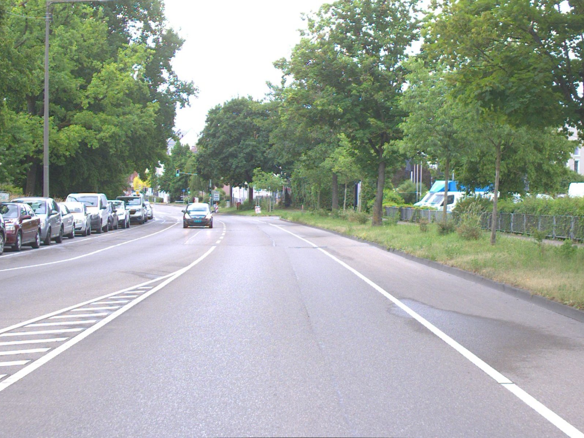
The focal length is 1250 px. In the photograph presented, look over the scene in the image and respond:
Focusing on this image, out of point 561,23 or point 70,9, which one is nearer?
point 561,23

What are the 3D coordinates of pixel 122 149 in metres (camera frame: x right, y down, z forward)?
(-10.36, -4.23, 76.31)

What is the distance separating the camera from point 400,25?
55858mm

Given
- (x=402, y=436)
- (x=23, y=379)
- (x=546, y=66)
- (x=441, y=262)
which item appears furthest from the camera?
(x=441, y=262)

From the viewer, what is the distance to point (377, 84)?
54.0m

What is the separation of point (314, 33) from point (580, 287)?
42557 millimetres

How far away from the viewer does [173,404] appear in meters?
9.56

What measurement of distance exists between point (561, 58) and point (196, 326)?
489 inches

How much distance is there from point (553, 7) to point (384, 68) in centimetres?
3119

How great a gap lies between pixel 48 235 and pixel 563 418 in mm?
31343

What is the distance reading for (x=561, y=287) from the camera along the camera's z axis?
19064mm

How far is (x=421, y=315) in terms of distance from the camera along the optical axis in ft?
55.1

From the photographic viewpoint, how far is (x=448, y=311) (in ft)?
57.4

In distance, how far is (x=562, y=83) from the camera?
959 inches

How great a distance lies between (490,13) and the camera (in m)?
25.3

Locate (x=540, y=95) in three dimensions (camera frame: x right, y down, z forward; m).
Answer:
(4.69, -2.32, 23.58)

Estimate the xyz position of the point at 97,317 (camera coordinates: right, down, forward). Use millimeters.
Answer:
(-2491, 1258, 16054)

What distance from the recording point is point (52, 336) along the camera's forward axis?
1399 cm

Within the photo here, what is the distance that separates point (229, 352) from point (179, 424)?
13.6 ft

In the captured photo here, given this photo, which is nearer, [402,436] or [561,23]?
[402,436]

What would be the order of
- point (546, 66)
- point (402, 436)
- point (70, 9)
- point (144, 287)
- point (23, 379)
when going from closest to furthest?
point (402, 436), point (23, 379), point (144, 287), point (546, 66), point (70, 9)

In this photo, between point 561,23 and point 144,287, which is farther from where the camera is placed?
point 561,23

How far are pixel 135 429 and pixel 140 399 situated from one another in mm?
1311
